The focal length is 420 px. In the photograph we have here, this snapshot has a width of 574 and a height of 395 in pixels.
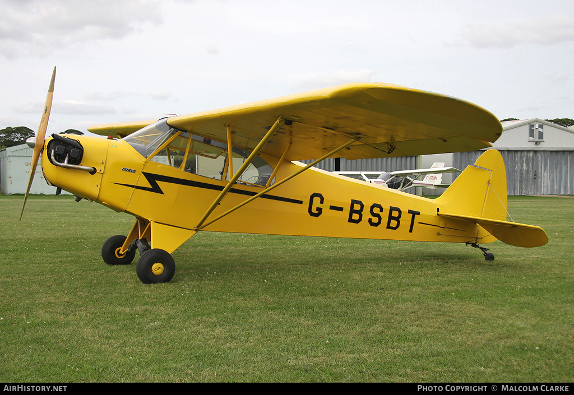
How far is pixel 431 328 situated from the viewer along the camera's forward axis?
165 inches

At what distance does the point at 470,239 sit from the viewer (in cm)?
812

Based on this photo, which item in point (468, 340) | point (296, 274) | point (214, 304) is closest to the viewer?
point (468, 340)

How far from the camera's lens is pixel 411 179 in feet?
114

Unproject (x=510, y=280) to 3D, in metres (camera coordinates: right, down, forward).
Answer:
(3.38, 1.26, 6.29)

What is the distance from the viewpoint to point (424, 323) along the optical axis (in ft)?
14.3

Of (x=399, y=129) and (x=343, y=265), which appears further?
(x=343, y=265)

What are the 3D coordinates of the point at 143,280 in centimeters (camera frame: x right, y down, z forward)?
(-195, 114, 566)

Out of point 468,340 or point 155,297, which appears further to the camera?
point 155,297

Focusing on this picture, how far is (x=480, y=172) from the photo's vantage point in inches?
323

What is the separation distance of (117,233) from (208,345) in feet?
28.2

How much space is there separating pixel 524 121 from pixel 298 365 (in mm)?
43854

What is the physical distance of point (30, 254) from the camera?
25.8ft

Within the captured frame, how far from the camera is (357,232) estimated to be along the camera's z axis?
746 centimetres

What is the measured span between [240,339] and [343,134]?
3187mm

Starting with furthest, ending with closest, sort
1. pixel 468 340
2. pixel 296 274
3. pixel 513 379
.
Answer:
pixel 296 274
pixel 468 340
pixel 513 379

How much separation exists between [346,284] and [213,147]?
295 centimetres

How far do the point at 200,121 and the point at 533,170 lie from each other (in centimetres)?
4137

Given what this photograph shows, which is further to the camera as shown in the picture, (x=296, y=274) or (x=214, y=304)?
(x=296, y=274)

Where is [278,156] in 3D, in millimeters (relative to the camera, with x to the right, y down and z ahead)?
(-151, -712, 7227)

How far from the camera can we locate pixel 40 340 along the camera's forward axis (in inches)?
145

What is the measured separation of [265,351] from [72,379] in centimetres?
147

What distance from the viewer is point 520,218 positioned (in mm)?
16000
